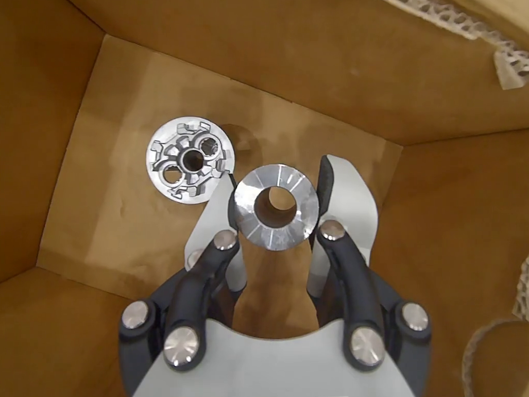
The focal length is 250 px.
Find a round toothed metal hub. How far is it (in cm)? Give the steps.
Position in the image: (189, 152)
Edges: (159, 191), (217, 125)
Size in the image = √((217 − 159)² + (191 − 125)²) = 88 px
Actual size ≈ 5.9 cm
Distance = focal length × actual size / size in the image = 250 × 5.9 / 88 = 16.8 cm
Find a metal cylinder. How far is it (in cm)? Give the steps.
Position in the image: (274, 228)
Edges: (274, 164), (280, 250)
Size in the image = √((280 − 274)² + (250 − 164)²) = 86 px
Actual size ≈ 3.5 cm
Distance = focal length × actual size / size in the image = 250 × 3.5 / 86 = 10.2 cm
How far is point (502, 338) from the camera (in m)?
0.106
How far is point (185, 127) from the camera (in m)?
0.167
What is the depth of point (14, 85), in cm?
14.7
